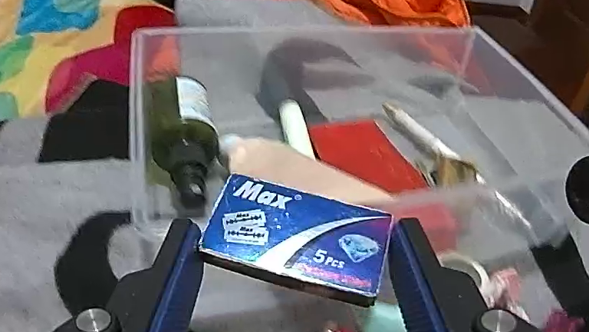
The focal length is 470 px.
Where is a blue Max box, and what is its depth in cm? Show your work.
Location: (265, 230)
Endpoints: (210, 216), (384, 262)
Size in the image = √((384 − 210)² + (262 − 216)²) = 180 px
Real size ≈ 4.7 cm
Depth = focal length × real size / size in the image = 470 × 4.7 / 180 = 12.3 cm
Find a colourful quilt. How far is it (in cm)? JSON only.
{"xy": [65, 15], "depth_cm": 60.8}
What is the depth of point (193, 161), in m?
0.254
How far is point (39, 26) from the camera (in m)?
0.582
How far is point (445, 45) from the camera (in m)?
0.350
